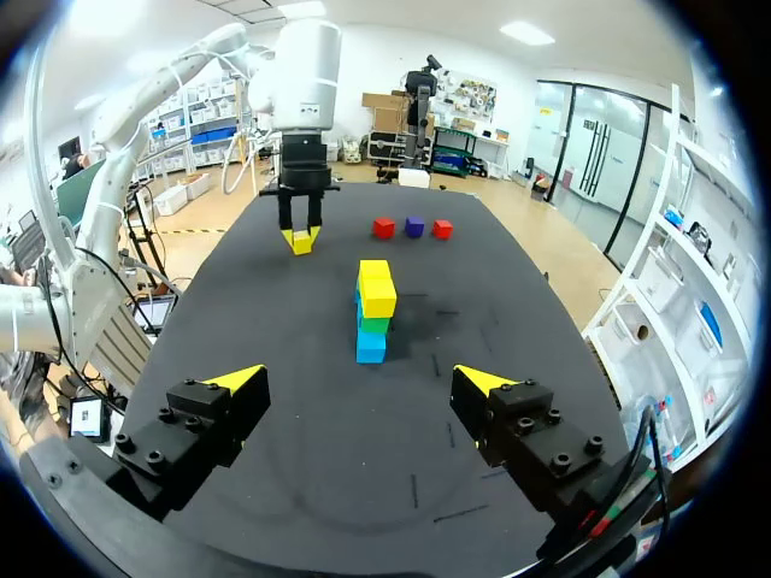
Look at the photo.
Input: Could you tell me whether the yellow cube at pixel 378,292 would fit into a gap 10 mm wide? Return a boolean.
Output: False
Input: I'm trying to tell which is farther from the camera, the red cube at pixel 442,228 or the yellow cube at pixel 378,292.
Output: Ranking the red cube at pixel 442,228 and the yellow cube at pixel 378,292 by depth, the farther comes out as the red cube.
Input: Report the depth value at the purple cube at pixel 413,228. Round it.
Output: The camera sees the purple cube at pixel 413,228 at a depth of 20 in.
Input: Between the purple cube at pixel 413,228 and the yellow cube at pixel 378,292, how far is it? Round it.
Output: The Euclidean distance from the yellow cube at pixel 378,292 to the purple cube at pixel 413,228 measures 12 in.
